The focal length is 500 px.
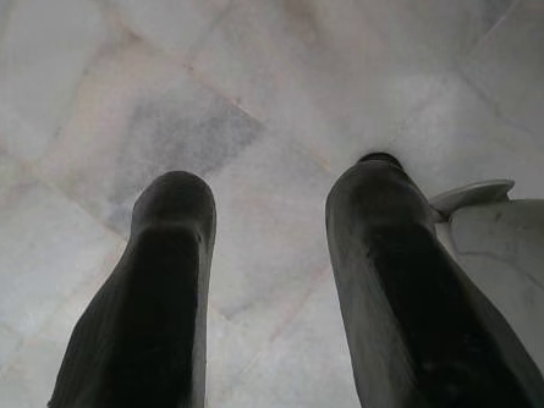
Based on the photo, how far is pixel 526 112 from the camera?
568 mm

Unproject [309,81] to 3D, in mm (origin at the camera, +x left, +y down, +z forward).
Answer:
(-43, -143, 580)

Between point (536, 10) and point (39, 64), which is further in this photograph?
point (39, 64)

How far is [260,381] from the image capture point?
64.4 centimetres

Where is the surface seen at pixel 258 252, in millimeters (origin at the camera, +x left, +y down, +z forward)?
(18, 59, 618)

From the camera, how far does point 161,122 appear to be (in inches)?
23.73

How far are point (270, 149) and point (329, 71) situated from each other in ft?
0.372

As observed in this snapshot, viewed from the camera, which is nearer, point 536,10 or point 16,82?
point 536,10

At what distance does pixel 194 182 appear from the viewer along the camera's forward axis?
96 mm

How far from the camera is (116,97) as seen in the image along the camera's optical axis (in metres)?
0.604

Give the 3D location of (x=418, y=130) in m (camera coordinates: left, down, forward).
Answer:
(-0.166, -0.085, 0.578)

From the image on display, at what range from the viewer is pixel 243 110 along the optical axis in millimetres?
591

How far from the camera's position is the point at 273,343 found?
0.635 m

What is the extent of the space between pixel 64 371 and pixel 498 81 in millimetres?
591

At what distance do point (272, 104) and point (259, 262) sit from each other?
19.2cm

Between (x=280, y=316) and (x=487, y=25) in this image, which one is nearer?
(x=487, y=25)

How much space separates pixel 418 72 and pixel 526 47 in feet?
0.380

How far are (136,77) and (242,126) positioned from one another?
0.146m

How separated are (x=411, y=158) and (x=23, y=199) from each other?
0.493m

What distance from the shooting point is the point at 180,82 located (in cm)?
59.3

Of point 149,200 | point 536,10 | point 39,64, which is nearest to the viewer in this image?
point 149,200

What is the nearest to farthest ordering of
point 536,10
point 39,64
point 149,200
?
1. point 149,200
2. point 536,10
3. point 39,64

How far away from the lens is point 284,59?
0.578 metres
